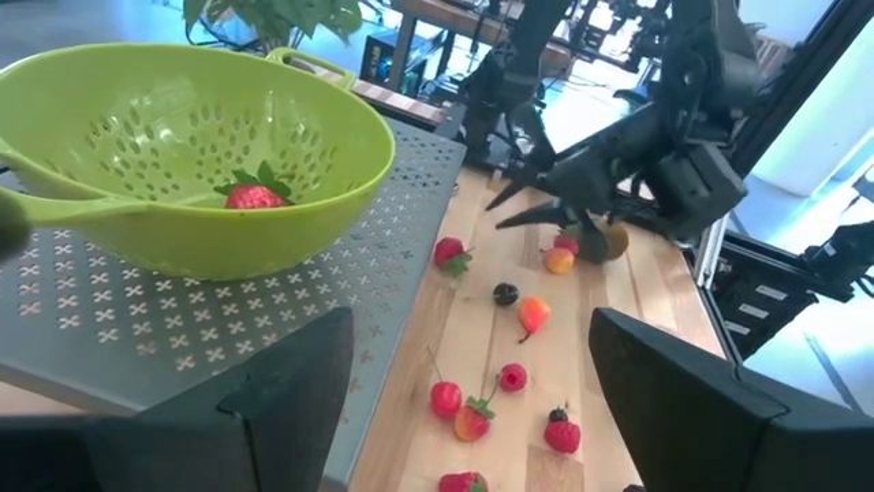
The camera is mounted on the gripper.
Operator: Which object has the smaller distance to the gripper's fingertips, the dark round berry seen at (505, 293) or the light green colander?
Robot: light green colander
Operator: To reach the strawberry seen at (563, 436), which way would the light green colander need to slide across the image, right or left?
Robot: right
Operator: For moving the dark round berry to the strawberry seen at (563, 436), state the direction in the image: up or down.
Robot: down
